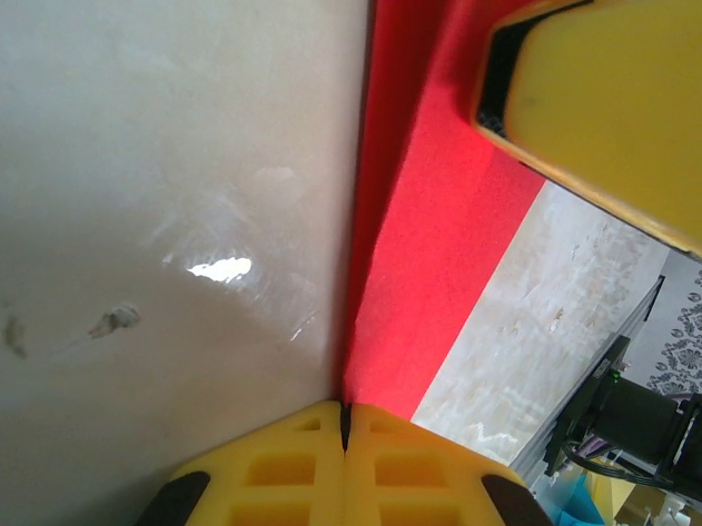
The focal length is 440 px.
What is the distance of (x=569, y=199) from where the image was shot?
16.7cm

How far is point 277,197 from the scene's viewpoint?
0.205 feet

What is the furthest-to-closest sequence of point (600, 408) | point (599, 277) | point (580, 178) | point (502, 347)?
1. point (600, 408)
2. point (599, 277)
3. point (502, 347)
4. point (580, 178)

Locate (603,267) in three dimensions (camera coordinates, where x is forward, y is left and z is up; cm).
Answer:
(26.8, -15.4, -0.3)

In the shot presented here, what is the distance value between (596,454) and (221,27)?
18.98 inches

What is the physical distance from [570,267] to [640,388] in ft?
0.925

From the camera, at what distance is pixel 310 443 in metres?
0.073

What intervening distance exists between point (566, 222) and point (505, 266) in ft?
0.171

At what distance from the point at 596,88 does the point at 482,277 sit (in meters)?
0.079

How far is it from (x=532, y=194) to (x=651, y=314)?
667 millimetres

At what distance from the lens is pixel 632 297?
435 mm

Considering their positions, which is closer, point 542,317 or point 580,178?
point 580,178

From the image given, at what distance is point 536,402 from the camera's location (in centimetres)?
25.9

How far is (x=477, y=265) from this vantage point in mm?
121

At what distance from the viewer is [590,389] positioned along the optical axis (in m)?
0.388

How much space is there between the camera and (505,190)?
0.372 ft

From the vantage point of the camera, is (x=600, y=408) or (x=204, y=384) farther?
(x=600, y=408)

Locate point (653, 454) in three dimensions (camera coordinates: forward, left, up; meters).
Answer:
(0.375, -0.260, -0.164)

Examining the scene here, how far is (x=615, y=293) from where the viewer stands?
340mm

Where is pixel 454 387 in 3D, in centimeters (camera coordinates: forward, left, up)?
(14.4, -3.4, -4.1)

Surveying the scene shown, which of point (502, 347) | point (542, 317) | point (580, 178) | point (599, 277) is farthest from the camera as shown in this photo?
point (599, 277)

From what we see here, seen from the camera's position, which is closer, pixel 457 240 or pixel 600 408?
pixel 457 240

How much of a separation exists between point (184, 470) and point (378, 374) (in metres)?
0.048
